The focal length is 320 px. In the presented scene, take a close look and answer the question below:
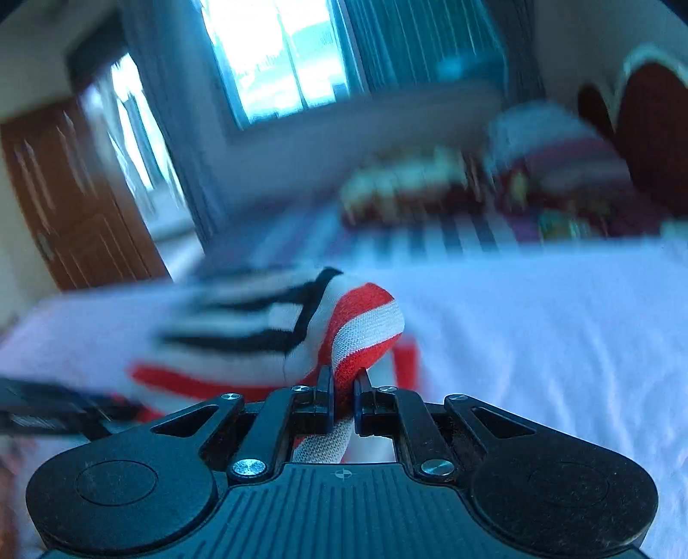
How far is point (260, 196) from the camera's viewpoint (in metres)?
1.727

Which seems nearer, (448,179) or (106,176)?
(448,179)

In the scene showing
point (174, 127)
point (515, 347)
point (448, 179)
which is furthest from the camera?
point (174, 127)

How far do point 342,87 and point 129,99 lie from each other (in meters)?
3.055

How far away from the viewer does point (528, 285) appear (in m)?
0.255

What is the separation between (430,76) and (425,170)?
75.0cm

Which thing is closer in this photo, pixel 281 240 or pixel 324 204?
pixel 281 240

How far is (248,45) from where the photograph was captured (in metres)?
1.359

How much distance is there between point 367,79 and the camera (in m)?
1.391

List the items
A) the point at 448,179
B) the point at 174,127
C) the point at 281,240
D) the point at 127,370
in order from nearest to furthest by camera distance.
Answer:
the point at 127,370 < the point at 448,179 < the point at 281,240 < the point at 174,127

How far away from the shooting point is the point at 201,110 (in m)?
1.474

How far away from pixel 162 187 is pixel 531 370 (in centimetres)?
406.6

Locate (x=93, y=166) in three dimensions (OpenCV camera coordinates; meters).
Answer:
(-1.879, -0.961, 1.650)

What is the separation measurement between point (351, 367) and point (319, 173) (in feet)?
5.427

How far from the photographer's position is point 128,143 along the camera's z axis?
2765mm

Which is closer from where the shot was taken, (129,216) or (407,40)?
(407,40)

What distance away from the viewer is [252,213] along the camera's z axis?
1.600 metres

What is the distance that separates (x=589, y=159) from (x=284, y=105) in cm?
156.7

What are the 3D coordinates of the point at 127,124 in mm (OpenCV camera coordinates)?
(-2592, -2036, 2685)

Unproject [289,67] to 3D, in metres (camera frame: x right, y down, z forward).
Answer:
(-0.322, -1.285, 1.431)

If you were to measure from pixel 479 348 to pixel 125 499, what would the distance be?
22.2cm

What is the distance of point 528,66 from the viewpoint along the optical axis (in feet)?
3.480

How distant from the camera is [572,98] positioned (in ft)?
3.534
